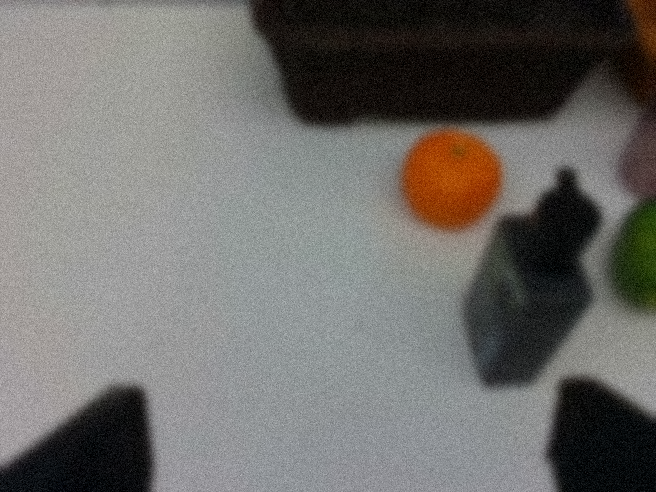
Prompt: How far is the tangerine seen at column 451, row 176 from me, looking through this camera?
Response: 39.4 centimetres.

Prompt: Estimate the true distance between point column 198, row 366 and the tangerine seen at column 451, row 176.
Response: 23.4 centimetres.

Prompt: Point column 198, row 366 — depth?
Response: 35.4 centimetres.

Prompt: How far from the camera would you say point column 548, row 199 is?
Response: 26.0 centimetres.

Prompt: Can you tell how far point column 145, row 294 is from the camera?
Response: 38.6 centimetres.

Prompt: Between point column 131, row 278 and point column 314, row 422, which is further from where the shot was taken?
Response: Point column 131, row 278.

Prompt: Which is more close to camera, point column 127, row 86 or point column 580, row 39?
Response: Point column 580, row 39.

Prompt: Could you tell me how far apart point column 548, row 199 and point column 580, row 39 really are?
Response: 22.2 centimetres.

